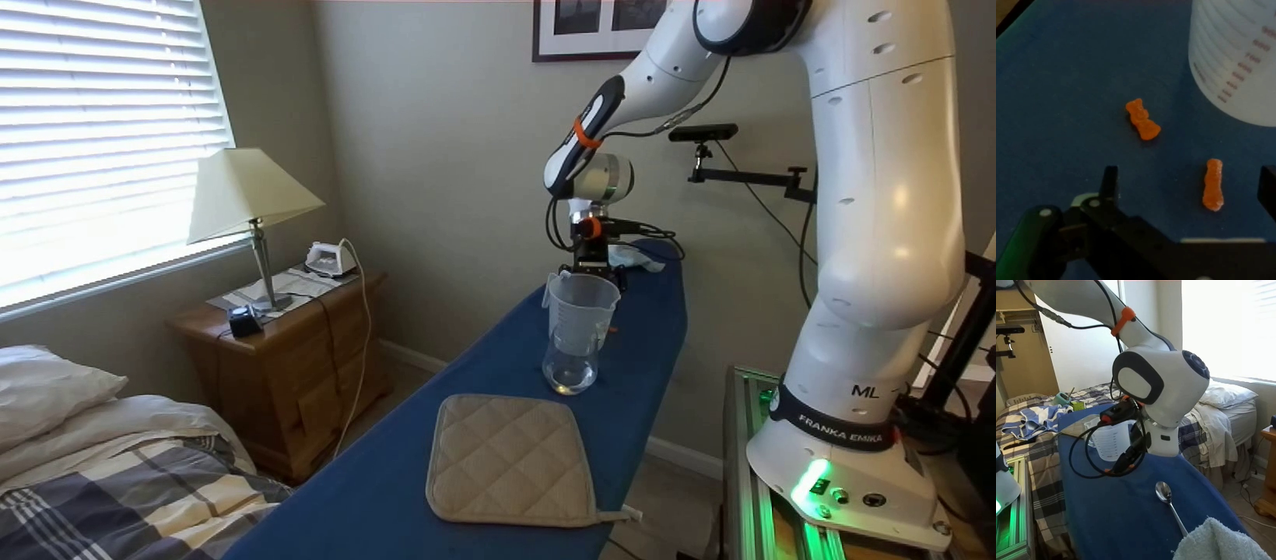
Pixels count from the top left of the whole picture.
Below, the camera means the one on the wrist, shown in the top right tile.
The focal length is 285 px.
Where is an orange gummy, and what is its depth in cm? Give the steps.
Position in the image: (1213, 186)
Opposite edges: (1213, 158), (1213, 210)
Size in the image = 210 − 158 = 52 px
Actual size ≈ 3.2 cm
Depth = focal length × actual size / size in the image = 285 × 3.2 / 52 = 17.5 cm
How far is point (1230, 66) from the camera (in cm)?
13.4
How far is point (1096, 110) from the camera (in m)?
0.190
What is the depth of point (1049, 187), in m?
0.175
